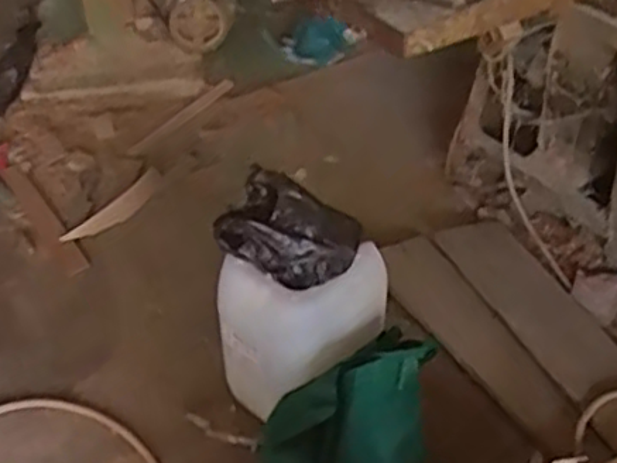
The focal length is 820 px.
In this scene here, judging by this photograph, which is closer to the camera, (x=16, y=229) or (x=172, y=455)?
(x=172, y=455)

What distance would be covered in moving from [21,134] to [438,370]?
153.8cm

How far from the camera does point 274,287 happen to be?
142.1 cm

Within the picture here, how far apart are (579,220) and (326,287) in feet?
2.79

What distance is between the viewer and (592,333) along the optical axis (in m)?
1.66

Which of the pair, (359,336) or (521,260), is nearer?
(359,336)

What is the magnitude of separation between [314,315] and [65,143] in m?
1.45

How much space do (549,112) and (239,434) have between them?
107.0 centimetres

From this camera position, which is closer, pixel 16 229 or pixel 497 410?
pixel 497 410

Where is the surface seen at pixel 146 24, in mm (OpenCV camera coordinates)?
(-510, -650, 2555)

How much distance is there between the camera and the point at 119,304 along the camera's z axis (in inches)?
78.68

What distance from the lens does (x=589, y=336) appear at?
1.66 meters

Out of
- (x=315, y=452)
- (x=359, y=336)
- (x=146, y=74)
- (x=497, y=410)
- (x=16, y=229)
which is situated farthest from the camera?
(x=146, y=74)

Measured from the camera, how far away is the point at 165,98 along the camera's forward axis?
2.71 meters

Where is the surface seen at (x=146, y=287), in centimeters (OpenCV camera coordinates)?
(-40.7, 14.0, 203.8)

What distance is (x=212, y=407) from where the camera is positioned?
1.63m

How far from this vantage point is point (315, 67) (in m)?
2.81

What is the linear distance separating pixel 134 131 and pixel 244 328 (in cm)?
128.7

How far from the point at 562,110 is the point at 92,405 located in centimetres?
126.1

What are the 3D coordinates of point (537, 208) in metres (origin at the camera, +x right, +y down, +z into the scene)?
(0.578, -0.059, 2.079)

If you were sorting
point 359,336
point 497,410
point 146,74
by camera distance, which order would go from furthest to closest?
point 146,74 > point 497,410 > point 359,336

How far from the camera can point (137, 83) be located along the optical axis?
8.658 ft

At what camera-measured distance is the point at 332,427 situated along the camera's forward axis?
1.38m
